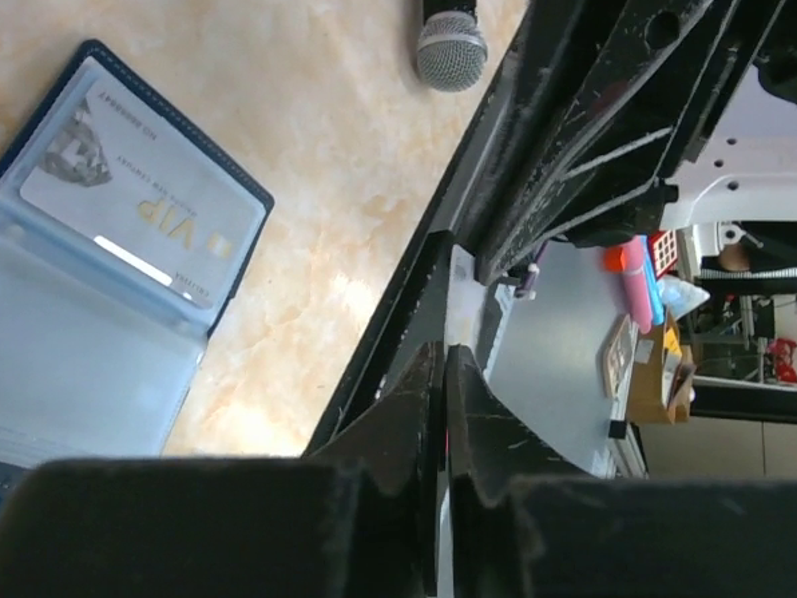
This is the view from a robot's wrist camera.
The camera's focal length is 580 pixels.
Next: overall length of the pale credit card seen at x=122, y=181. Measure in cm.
around 8.7 centimetres
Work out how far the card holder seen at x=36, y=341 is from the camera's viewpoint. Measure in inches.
The card holder seen at x=36, y=341 sits about 7.6 inches away.
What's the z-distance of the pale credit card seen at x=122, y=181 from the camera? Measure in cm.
I'd say 21.9 centimetres.
